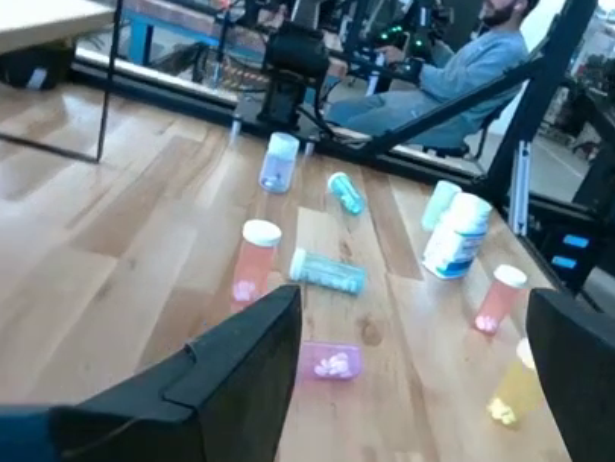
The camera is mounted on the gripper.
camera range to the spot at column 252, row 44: 1749 millimeters.
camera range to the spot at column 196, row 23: 1737 millimeters.
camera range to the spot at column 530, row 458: 313 millimeters.
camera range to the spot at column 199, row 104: 733 millimeters.
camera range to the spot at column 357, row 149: 748 millimeters.
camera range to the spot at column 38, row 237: 391 millimeters.
